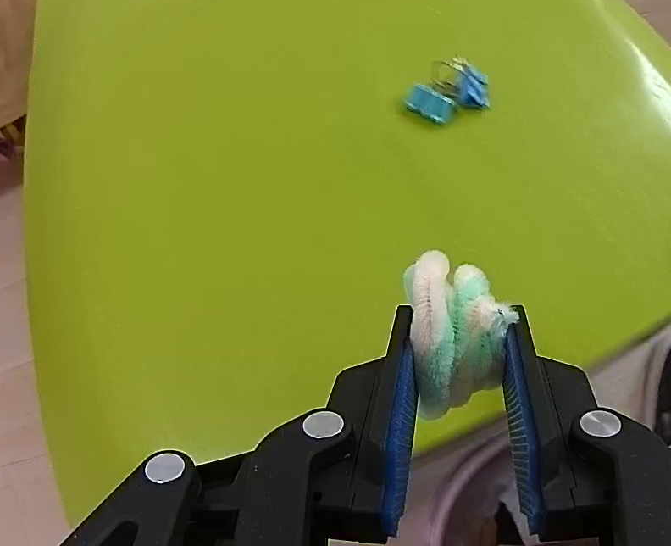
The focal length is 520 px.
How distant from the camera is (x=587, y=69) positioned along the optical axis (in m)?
0.29

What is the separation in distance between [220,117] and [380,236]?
12.4cm

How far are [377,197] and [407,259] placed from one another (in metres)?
0.04

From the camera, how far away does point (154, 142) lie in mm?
292

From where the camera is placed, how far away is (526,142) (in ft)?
0.88

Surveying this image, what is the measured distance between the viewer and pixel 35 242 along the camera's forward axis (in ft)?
0.93

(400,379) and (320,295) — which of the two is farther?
(320,295)

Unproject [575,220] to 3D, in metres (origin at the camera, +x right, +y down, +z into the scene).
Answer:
(0.123, -0.025, 0.246)

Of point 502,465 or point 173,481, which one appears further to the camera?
point 502,465

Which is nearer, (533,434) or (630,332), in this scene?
(533,434)

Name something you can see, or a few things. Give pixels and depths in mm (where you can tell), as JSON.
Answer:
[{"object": "green table", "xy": [252, 99], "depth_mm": 298}, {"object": "fluffy white-and-green hair tie", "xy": [455, 337]}]

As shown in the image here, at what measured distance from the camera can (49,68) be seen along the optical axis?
340 millimetres

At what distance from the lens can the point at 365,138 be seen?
279 mm

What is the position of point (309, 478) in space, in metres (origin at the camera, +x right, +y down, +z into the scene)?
(-0.005, 0.031, 0.074)

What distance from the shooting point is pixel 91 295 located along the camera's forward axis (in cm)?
25.7

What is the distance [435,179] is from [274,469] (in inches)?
8.39

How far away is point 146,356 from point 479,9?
0.990ft

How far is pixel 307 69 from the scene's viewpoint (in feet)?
1.00
